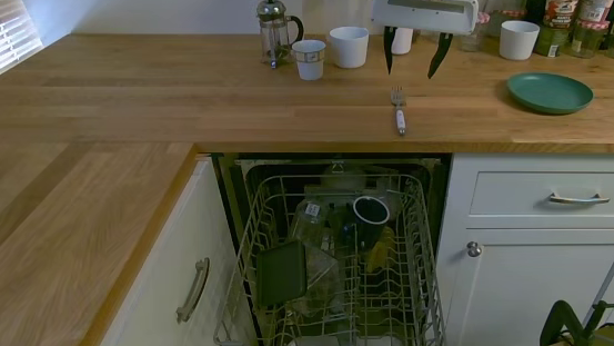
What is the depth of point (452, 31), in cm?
82.7
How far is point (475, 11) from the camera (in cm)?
79.8
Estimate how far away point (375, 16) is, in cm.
80.7
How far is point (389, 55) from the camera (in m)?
0.862
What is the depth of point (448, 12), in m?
0.804
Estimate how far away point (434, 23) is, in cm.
81.7
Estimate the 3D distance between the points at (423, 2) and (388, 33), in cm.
8.5
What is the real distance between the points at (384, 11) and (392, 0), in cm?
2.3
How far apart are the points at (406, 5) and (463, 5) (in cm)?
10.3
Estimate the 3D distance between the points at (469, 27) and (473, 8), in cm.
3.6
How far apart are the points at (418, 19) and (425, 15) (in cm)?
1.6
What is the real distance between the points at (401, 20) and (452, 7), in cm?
9.5
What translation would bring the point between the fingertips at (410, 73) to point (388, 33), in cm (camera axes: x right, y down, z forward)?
-5.0, -6.0, -6.3
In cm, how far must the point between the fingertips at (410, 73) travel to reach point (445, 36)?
10.2
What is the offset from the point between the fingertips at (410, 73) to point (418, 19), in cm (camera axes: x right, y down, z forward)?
0.3, -7.8, -8.7
